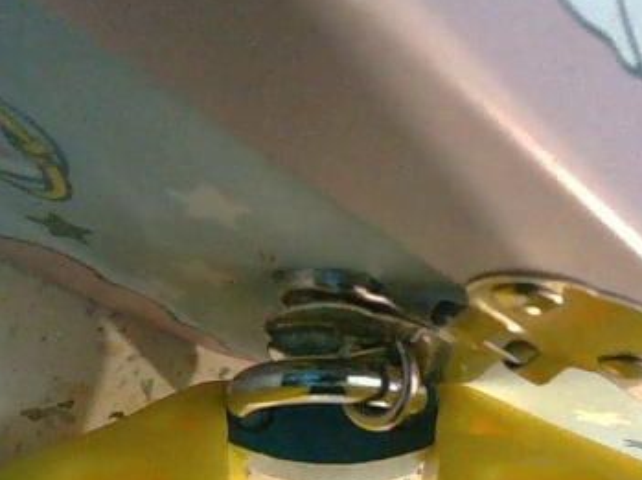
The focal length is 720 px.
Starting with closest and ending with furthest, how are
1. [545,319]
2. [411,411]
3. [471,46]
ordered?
1. [471,46]
2. [545,319]
3. [411,411]

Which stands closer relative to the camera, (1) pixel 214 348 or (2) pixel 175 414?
(2) pixel 175 414

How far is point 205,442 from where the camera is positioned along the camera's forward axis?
0.253 ft

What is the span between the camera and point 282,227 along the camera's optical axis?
65 mm

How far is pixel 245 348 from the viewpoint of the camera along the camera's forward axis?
0.340 ft

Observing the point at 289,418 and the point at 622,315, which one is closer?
the point at 622,315

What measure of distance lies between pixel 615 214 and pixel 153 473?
0.163 feet

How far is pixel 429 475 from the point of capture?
0.284 ft

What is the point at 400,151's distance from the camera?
48 millimetres

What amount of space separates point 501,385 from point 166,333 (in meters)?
0.047

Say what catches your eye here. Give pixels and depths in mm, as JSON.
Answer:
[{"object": "padlock", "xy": [328, 374], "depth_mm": 80}, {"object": "brass hasp", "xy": [571, 324], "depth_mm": 67}]

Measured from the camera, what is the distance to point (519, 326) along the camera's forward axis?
7.0cm

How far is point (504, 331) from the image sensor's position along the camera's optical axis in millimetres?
73

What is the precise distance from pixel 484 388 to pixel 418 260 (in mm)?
35

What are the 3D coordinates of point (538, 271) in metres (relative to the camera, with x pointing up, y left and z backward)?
(-0.002, -0.018, -0.059)

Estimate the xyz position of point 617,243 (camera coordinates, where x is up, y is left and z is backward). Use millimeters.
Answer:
(0, -22, -54)

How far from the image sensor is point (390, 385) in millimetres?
82
